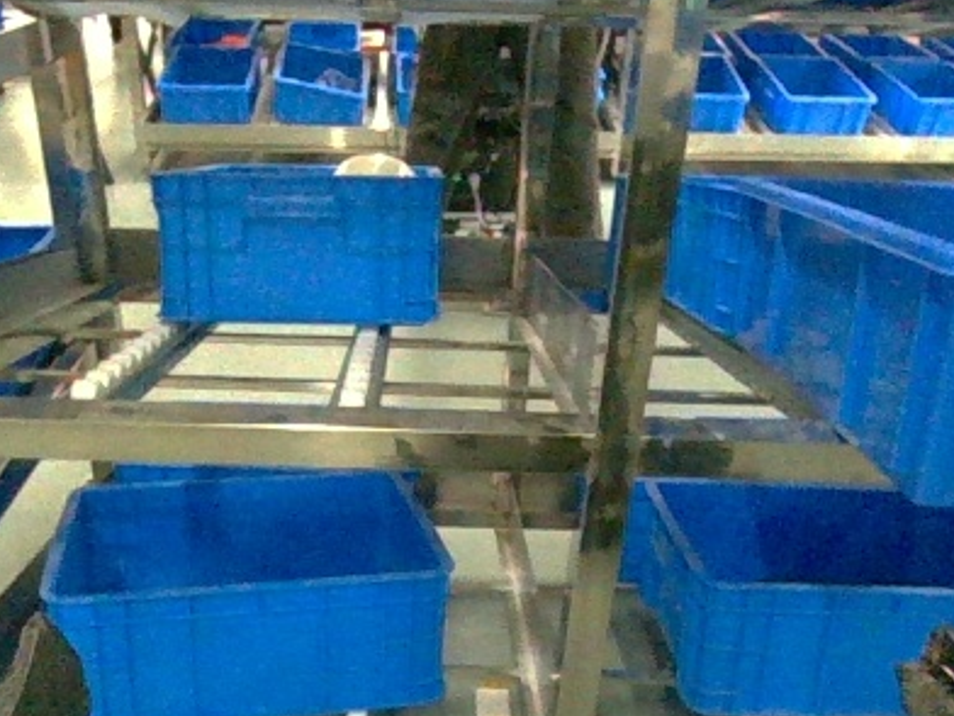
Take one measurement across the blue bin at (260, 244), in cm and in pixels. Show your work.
Real size ≈ 29.7 cm
Opposite edges: (161, 244), (439, 244)
Apparent size = 439 - 161 = 278 px
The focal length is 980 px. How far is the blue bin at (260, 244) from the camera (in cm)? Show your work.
Depth = focal length × real size / apparent size = 980 × 29.7 / 278 = 104.7 cm
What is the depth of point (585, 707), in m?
0.94
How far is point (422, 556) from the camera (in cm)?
113.9
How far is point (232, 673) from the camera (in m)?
1.01
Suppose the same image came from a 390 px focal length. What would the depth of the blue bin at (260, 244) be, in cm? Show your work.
Depth = focal length × real size / apparent size = 390 × 29.7 / 278 = 41.7 cm
